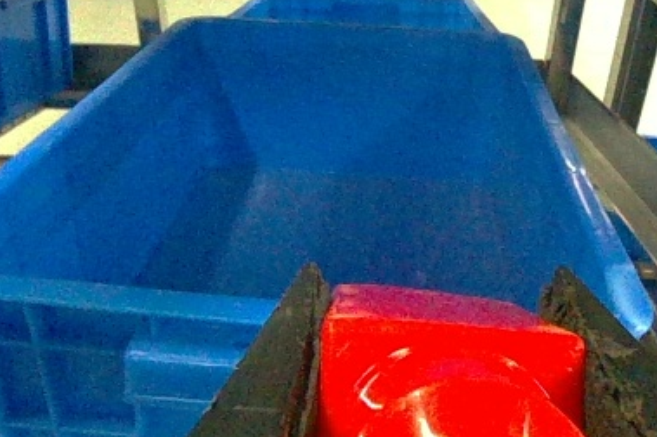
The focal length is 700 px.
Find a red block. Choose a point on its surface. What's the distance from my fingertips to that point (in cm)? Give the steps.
Where the fingertips would meet: pixel (426, 291), depth: about 10.1 cm
Red block: pixel (451, 394), depth: about 6.9 cm
Forward = object depth - fingertip depth = 6.9 - 10.1 = -3.2 cm
Right of the fingertips: about 0.0 cm
Down from the fingertips: about 0.3 cm
Total distance = sqrt(forward^2 + right^2 + down^2) = sqrt((-3.2)^2 + 0.0^2 + 0.3^2) = 3.2 cm
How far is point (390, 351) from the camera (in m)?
0.077
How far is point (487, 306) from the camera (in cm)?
8.7
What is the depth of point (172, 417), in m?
0.300
